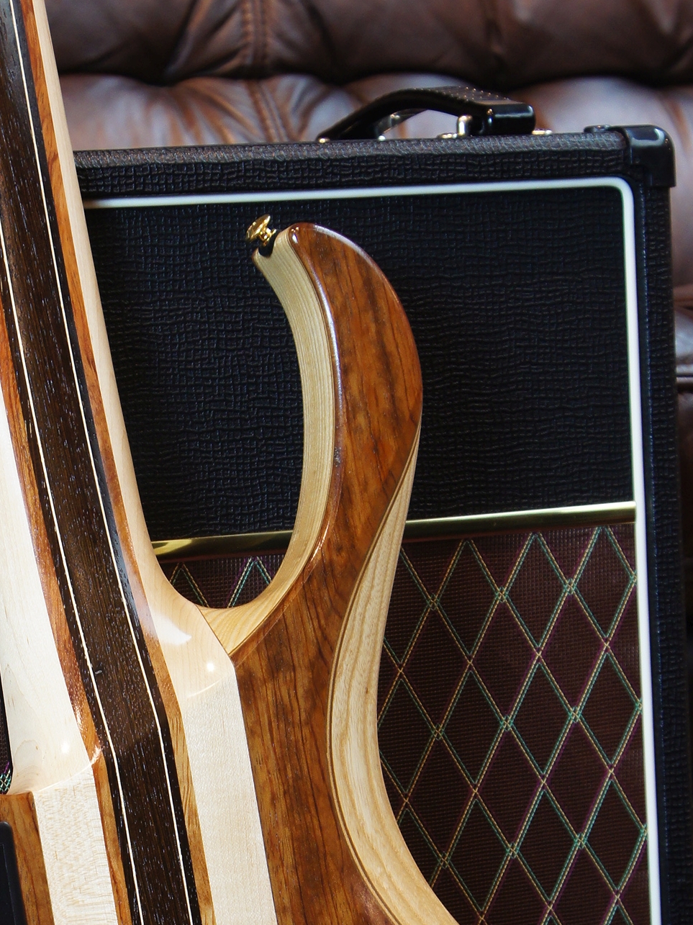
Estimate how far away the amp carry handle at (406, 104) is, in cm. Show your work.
Opposite edges: (324, 130), (535, 123)
Actual size ~ 10.3 cm
Size in pixels = sqrt((535 - 324)**2 + (130 - 123)**2) = 211 px
Focal length ~ 3740 px
Depth = focal length * actual size / size in pixels = 3740 * 10.3 / 211 = 182.6 cm
